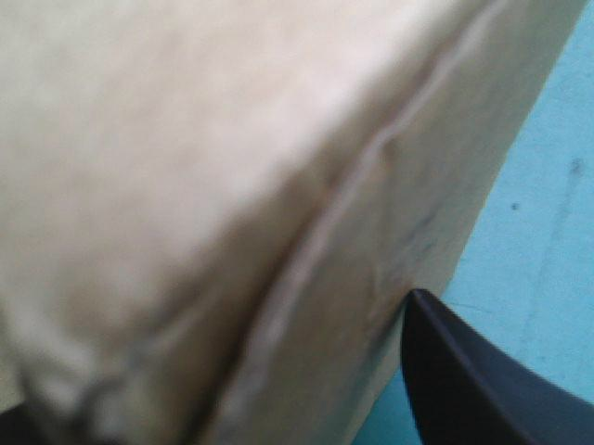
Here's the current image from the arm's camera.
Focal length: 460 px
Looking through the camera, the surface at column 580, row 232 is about 22 cm away.
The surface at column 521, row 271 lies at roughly 21 cm from the camera.
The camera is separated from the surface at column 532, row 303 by 20 cm.
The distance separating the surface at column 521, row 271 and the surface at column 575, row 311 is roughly 3 cm.
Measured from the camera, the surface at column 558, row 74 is 25 cm away.
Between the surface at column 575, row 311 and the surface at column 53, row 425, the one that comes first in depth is the surface at column 53, row 425.
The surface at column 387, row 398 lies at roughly 20 cm from the camera.
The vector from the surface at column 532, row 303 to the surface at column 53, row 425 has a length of 20 cm.
